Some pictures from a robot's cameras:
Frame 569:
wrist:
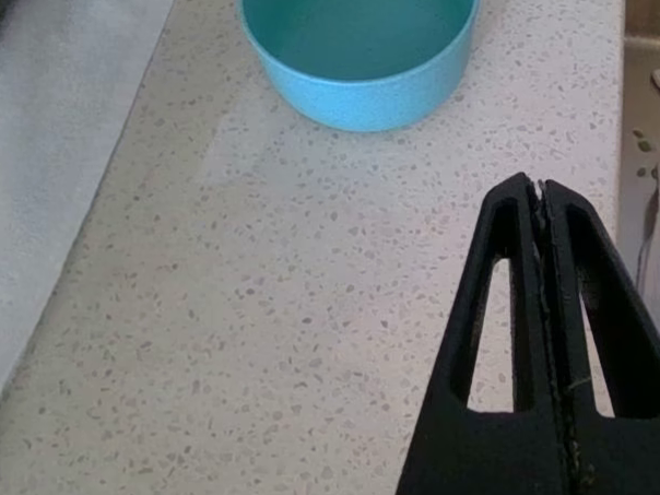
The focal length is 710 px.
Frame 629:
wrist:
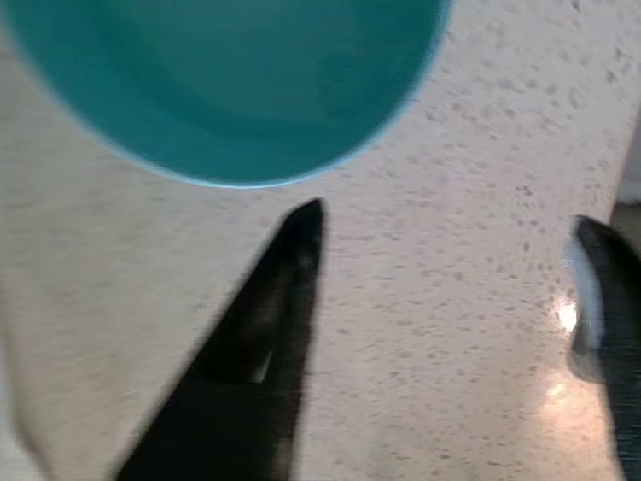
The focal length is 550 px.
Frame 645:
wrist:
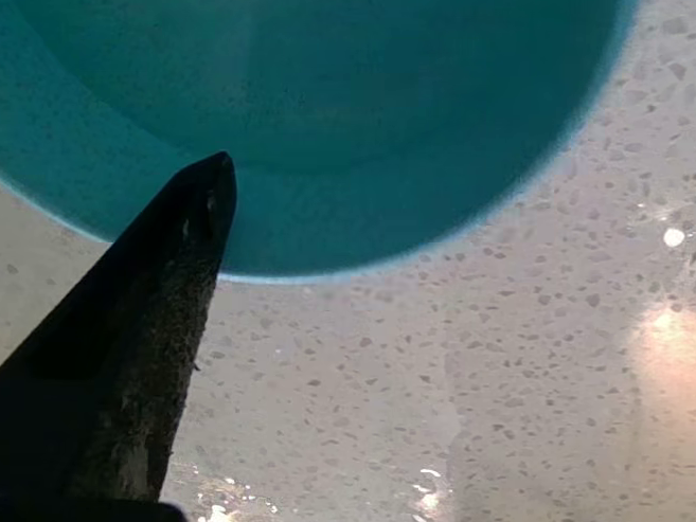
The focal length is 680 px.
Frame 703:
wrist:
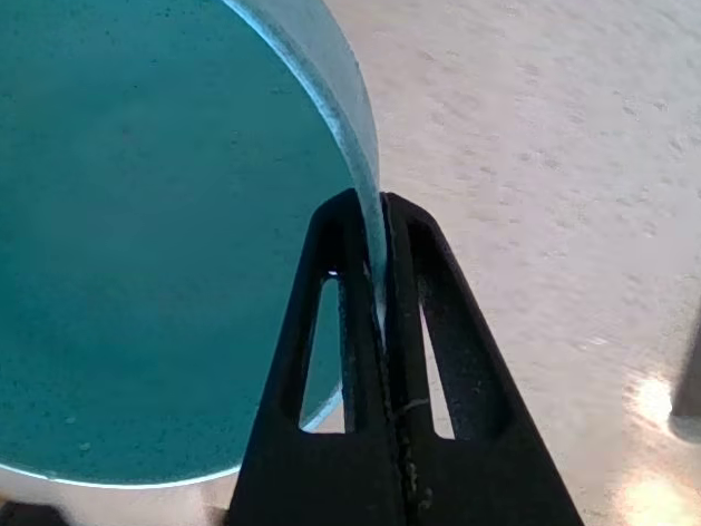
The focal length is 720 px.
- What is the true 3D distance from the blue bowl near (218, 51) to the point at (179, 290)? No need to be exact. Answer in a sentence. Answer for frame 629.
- A straight line from the blue bowl near (218, 51) to the point at (179, 290) would be 11 cm long.
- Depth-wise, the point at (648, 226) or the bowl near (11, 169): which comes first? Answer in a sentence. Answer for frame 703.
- Of the point at (648, 226) and the bowl near (11, 169), the shallower in depth is the bowl near (11, 169).
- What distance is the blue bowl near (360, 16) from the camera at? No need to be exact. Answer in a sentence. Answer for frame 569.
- The blue bowl near (360, 16) is at a depth of 38 cm.
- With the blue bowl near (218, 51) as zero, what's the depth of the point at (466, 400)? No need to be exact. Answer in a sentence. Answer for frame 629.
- The distance from the camera to the point at (466, 400) exceeds that to the blue bowl near (218, 51) by 7 cm.
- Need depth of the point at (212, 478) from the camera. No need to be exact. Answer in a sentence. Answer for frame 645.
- The z-distance from the camera to the point at (212, 478) is 27 cm.
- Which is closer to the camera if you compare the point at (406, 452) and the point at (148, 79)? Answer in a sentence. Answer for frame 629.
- Of the point at (406, 452) and the point at (148, 79), the shallower in depth is the point at (148, 79).
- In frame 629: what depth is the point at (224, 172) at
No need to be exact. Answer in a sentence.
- From where the picture was taken, the point at (224, 172) is about 19 cm away.
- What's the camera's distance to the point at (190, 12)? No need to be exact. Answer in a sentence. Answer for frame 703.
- The estimated depth of the point at (190, 12) from the camera is 14 cm.
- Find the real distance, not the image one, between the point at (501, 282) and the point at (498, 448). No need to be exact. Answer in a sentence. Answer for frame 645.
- The 3D distance between the point at (501, 282) and the point at (498, 448) comes to 8 cm.
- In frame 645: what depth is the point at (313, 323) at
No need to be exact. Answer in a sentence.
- Looking through the camera, the point at (313, 323) is about 22 cm away.
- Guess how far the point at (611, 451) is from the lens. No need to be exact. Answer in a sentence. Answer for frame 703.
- The point at (611, 451) lies at roughly 41 cm from the camera.
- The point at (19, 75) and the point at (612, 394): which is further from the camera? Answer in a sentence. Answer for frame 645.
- Given the point at (19, 75) and the point at (612, 394), the farther one from the lens is the point at (612, 394).
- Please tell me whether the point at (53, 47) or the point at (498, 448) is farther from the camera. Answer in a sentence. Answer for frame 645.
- Between the point at (53, 47) and the point at (498, 448), the one lying at greater depth is the point at (498, 448).
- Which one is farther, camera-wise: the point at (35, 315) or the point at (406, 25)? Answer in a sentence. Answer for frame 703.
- When the point at (35, 315) and the point at (406, 25) are compared by camera distance, the farther is the point at (406, 25).
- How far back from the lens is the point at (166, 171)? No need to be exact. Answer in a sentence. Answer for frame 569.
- The depth of the point at (166, 171) is 38 cm.
